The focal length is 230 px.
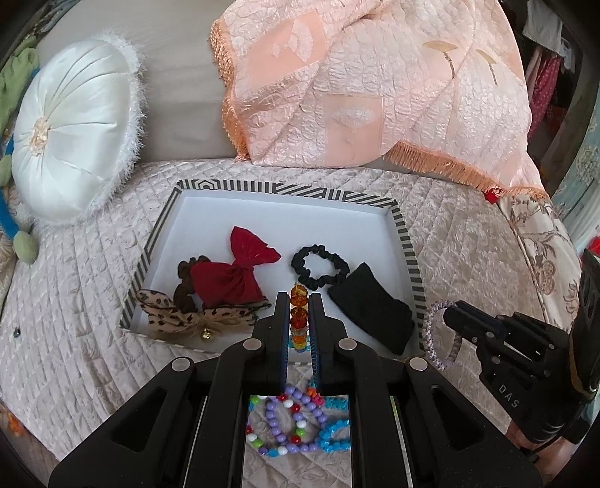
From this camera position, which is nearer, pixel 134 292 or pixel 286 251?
pixel 134 292

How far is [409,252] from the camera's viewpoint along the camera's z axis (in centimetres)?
27.7

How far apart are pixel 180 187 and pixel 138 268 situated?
144 mm

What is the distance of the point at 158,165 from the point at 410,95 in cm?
50.6

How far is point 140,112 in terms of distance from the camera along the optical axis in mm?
269

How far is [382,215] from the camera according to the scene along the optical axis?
1.136 feet

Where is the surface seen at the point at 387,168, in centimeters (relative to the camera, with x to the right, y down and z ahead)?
(18.6, -15.9, 43.3)

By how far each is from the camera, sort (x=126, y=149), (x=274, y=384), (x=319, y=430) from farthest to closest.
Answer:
(x=126, y=149)
(x=319, y=430)
(x=274, y=384)

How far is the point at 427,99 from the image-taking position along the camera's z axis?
0.962 feet

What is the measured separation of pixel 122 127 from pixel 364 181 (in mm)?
435

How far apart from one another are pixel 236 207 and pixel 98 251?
239 millimetres

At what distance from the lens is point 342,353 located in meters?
0.07

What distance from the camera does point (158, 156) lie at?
1.374 feet

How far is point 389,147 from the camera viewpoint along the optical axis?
367 mm

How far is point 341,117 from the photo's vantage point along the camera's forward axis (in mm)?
347

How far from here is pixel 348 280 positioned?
252mm

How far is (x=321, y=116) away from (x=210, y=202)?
234mm

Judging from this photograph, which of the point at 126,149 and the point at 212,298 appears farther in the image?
the point at 126,149

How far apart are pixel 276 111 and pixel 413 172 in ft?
1.01

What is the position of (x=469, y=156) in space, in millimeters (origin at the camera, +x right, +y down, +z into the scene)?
(383, -199, 380)

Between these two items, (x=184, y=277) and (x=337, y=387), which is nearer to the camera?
(x=337, y=387)

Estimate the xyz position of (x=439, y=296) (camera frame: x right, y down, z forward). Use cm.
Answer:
(20.1, 7.1, 27.8)

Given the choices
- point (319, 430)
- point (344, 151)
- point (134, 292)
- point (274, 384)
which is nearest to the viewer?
point (274, 384)
